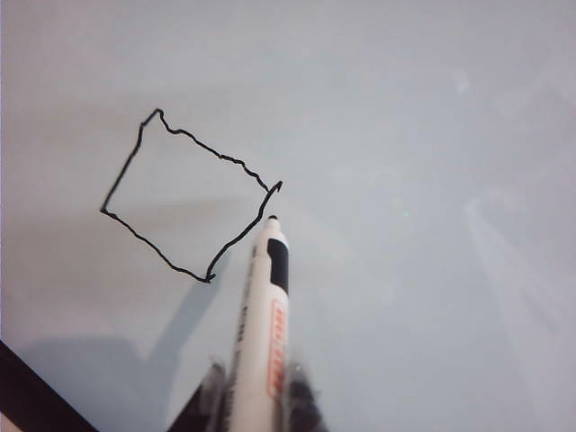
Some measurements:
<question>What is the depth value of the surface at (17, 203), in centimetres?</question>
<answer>Looks like 29.4 centimetres.</answer>
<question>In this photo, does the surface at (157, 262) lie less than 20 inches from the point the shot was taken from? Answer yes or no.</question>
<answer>Yes</answer>
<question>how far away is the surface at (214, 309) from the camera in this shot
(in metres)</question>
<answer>Roughly 0.265 metres.</answer>
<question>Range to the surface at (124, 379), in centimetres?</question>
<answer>31.0 centimetres, roughly.</answer>
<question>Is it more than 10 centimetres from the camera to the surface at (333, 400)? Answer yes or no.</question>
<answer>Yes</answer>
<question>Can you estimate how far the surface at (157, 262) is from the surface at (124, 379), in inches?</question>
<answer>About 4.2 inches.</answer>
